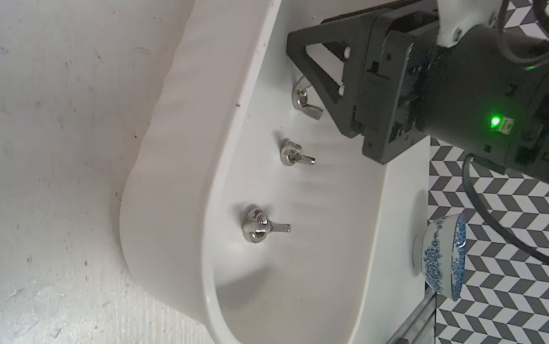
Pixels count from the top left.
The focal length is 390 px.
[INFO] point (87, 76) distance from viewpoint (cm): 14.6
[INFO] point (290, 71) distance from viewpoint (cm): 27.3
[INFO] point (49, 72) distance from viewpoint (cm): 13.2
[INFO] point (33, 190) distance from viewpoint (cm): 13.0
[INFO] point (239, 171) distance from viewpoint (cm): 23.4
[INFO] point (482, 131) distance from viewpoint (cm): 20.9
